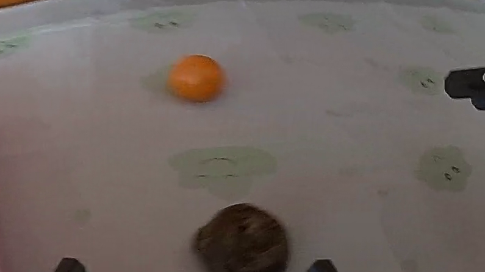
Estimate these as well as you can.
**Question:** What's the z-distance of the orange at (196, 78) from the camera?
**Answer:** 270 mm

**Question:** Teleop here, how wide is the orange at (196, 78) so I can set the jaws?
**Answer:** 41 mm

